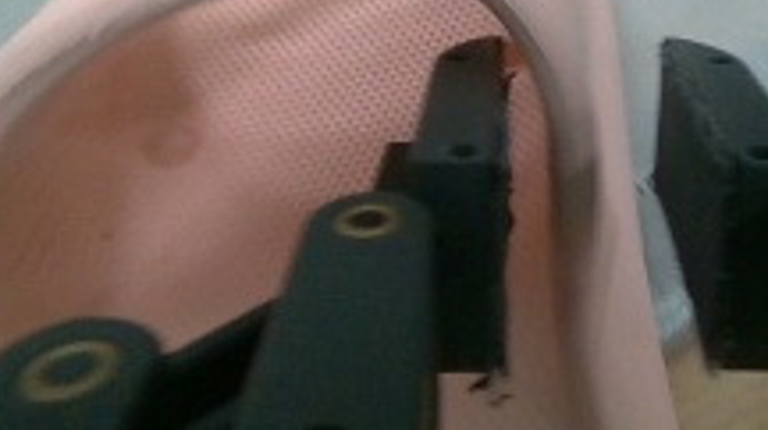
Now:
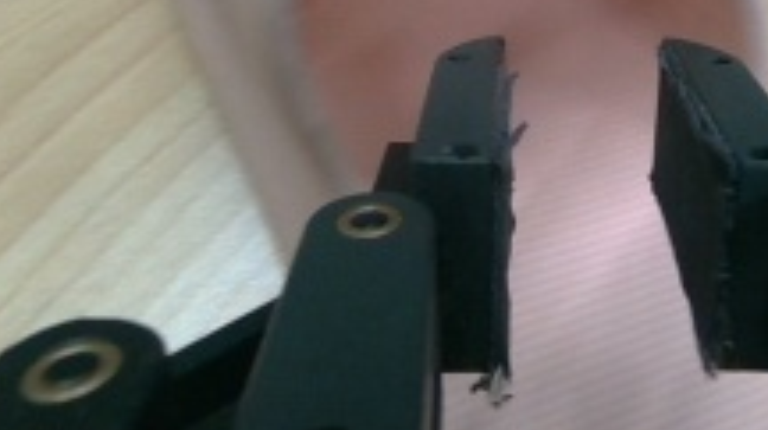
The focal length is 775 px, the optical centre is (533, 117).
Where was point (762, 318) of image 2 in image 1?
on the gripper
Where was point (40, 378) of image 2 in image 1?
on the gripper
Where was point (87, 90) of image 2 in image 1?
out of view
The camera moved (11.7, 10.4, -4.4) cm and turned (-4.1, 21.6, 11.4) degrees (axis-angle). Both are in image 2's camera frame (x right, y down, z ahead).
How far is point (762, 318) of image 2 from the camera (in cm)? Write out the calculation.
In image 1: it moves with the camera, so can't triangulate
Depth by eye ≈ 8.6 cm
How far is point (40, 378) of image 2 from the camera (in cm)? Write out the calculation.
In image 1: it moves with the camera, so can't triangulate
Depth by eye ≈ 6.0 cm
